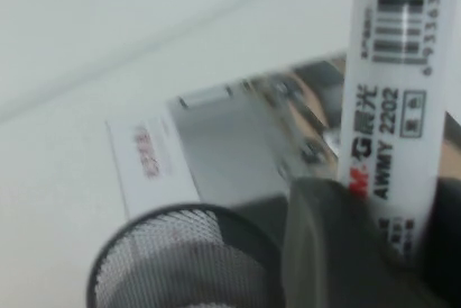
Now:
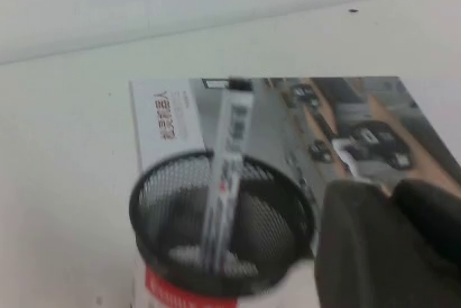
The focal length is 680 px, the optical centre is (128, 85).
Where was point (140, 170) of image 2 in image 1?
[128, 219]
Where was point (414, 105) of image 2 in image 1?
hidden
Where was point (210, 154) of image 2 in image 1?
[169, 211]
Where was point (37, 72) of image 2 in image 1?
[12, 134]
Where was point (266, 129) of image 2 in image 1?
[252, 139]
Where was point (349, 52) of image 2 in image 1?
[327, 28]
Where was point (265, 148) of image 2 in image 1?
[254, 162]
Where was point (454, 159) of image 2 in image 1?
[456, 124]
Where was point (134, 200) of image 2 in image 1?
[90, 292]
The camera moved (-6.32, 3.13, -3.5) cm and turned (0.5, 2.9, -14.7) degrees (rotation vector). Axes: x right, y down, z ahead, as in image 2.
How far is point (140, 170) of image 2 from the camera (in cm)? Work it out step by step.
In image 1: (128, 219)
Lens distortion: small
With the camera's turn undone = (128, 219) rotated by (-0.5, -2.9, 14.7) degrees = (59, 217)
Disparity in x = 59 - 140 = -81 px
Pixels from centre = 59 - 128 = -69 px
Depth = (focal length * move right - pixels from centre * move ahead) / disparity = (680 * (-6.32) - (-69) * (-3.5)) / (-81) = (-4297.6 - 241.5) / (-81) = -4539.1 / (-81) = 56.0 cm
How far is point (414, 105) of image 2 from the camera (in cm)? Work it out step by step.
In image 1: hidden, so can't triangulate
Depth ~ 63.3 cm
